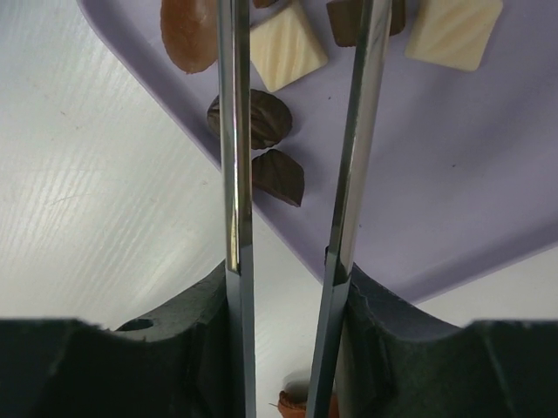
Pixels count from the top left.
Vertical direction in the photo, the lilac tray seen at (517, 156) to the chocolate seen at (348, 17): up.
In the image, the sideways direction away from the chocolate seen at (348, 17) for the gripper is left.
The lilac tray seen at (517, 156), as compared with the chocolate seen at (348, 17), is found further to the right in the image.
